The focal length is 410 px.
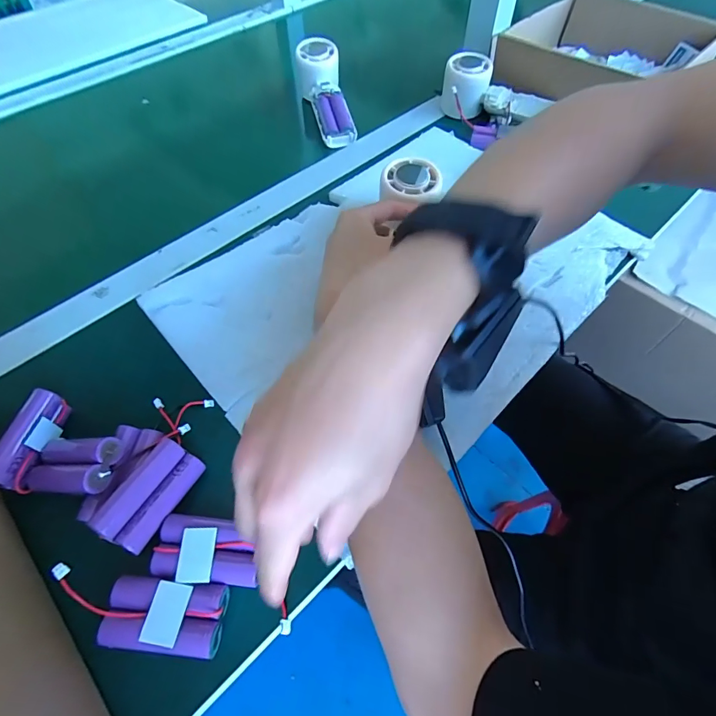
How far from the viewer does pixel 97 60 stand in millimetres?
674

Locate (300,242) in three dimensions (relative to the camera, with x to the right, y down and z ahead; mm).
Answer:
(-57, -114, 401)

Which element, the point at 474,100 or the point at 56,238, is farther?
the point at 56,238

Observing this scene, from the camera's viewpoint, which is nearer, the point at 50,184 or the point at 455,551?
the point at 455,551

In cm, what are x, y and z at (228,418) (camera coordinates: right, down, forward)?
(-9.9, 4.6, 30.9)

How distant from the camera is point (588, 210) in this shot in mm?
240

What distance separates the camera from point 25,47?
2.141ft

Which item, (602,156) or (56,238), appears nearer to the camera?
(602,156)

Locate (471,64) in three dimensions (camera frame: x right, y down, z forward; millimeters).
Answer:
(137, -354, 490)

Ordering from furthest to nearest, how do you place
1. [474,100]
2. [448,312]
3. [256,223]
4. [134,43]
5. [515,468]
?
1. [515,468]
2. [134,43]
3. [474,100]
4. [256,223]
5. [448,312]

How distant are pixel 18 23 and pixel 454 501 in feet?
3.241

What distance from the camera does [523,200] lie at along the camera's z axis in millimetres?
228

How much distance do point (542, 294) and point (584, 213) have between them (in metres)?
0.123

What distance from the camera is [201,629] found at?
232 millimetres

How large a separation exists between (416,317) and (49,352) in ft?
1.140

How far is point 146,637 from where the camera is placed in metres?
0.224

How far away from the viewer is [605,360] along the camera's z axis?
0.962m

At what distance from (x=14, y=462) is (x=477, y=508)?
90.7cm

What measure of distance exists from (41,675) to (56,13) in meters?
0.988

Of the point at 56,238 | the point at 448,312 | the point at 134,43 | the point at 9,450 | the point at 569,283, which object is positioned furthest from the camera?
the point at 56,238

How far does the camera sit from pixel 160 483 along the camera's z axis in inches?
10.55

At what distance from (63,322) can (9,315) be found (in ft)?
2.108

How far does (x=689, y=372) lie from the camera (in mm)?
901
